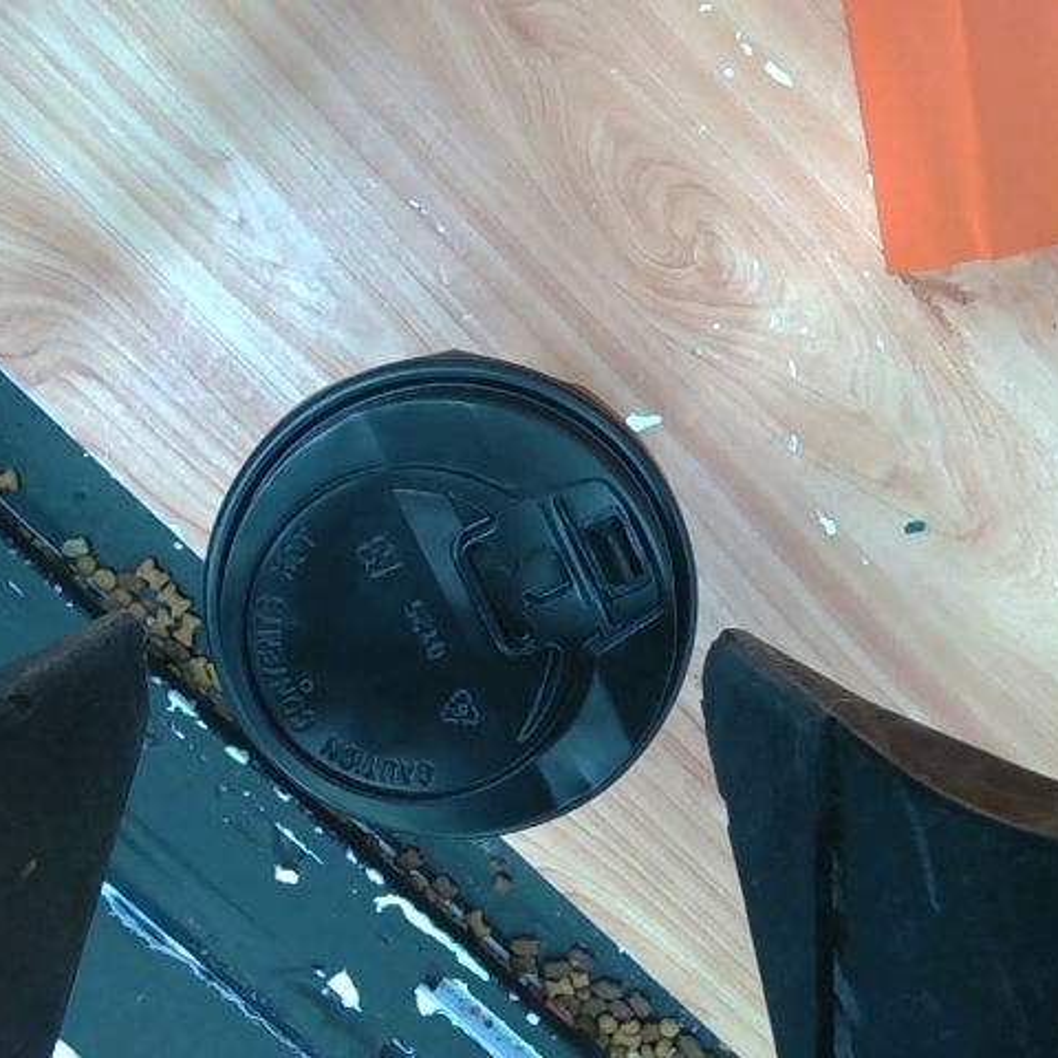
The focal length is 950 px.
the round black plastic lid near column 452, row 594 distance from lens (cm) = 15.9
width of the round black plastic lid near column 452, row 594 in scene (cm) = 8.5
